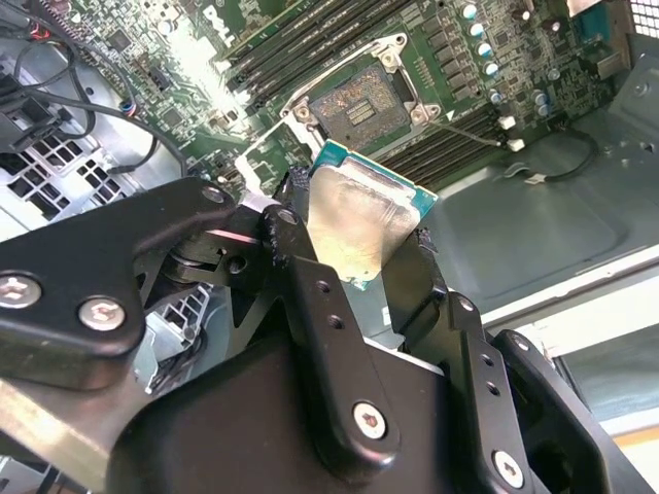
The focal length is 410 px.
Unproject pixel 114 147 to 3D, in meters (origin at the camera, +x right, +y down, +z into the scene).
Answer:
(-0.176, -0.081, 0.335)

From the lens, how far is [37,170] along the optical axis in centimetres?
28.3

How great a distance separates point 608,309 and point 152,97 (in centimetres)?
32.0

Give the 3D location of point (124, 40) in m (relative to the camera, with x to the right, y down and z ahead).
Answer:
(-0.138, -0.139, 0.275)

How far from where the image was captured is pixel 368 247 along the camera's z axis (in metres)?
0.149

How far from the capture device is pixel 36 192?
10.84 inches

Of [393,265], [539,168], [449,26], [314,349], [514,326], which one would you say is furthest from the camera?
[539,168]

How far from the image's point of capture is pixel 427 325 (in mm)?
118

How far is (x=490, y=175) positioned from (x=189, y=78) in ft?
0.780

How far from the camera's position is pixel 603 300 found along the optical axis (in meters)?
0.204

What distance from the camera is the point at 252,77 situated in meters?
0.284

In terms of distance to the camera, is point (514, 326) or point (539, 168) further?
point (539, 168)

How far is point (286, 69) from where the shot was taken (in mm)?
282

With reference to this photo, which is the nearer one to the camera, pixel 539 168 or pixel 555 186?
pixel 555 186

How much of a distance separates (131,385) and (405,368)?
0.051 meters

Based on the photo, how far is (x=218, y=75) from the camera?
28.8cm

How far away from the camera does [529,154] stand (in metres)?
0.306

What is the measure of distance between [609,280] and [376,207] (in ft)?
0.456

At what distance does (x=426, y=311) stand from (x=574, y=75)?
25.6cm

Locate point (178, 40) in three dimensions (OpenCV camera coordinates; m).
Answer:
(-0.101, -0.139, 0.275)

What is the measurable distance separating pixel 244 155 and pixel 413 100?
127 millimetres

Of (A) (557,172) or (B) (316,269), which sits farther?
(A) (557,172)

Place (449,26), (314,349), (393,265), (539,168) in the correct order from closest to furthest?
1. (314,349)
2. (393,265)
3. (449,26)
4. (539,168)
